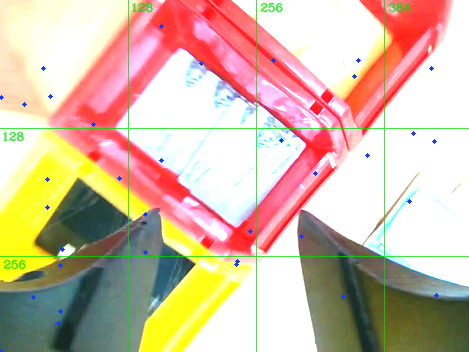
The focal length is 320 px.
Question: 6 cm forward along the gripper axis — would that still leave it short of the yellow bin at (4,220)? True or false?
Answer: false

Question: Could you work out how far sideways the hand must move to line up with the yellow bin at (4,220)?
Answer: 14.8 cm left

